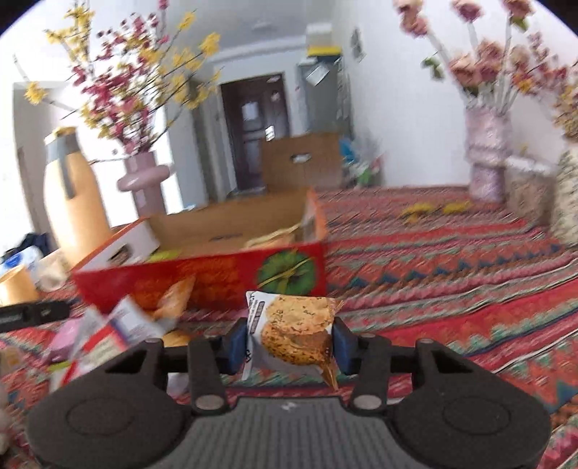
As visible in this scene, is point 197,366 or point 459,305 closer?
point 197,366

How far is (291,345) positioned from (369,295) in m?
0.175

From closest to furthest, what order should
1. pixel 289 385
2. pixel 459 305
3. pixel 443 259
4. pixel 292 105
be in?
pixel 289 385 → pixel 459 305 → pixel 443 259 → pixel 292 105

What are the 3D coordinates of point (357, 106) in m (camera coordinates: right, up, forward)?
(0.677, 1.537, 2.305)

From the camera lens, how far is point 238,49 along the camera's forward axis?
3.332m

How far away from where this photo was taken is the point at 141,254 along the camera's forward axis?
1.407 ft

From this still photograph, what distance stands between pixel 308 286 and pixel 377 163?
1.983 meters

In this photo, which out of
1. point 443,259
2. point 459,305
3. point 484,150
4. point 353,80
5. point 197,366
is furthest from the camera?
point 353,80

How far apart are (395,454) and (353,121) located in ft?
10.374

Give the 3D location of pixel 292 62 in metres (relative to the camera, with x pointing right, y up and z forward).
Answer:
(0.036, 3.243, 3.525)

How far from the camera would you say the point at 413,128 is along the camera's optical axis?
121.5 cm

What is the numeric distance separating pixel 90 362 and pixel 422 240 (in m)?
0.424

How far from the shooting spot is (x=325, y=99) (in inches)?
103.55

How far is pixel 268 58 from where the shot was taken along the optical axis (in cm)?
348.5

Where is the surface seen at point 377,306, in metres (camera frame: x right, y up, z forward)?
(0.086, -0.046, 0.252)

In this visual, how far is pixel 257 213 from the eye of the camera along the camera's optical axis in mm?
454

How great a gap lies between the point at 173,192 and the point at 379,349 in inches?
119.21

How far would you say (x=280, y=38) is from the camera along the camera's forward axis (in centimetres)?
313.7

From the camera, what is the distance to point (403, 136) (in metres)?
1.375

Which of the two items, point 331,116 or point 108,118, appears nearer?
point 108,118

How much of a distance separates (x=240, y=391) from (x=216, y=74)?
73.4 centimetres

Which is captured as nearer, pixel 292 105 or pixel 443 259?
pixel 443 259

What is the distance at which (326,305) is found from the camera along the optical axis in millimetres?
127
